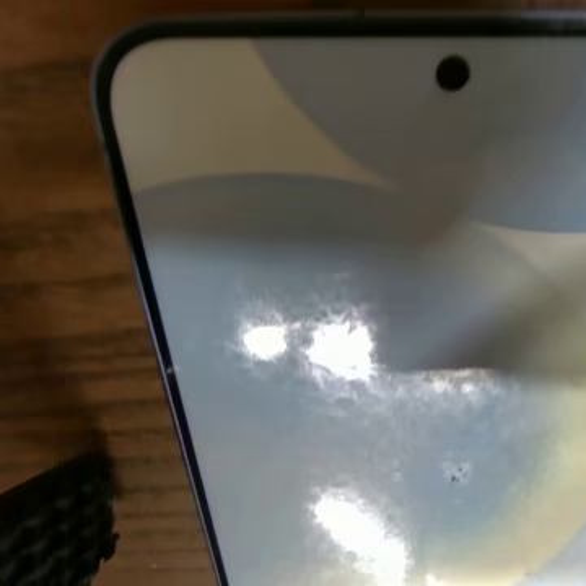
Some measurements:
How far does the camera sit from the phone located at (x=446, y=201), in mm?
68 mm
Where does the phone lie vertically with respect to the gripper's line of approach, according to the wrist camera, in mm?
53 mm up
Right or left: which way to slide the gripper toward the phone?
right
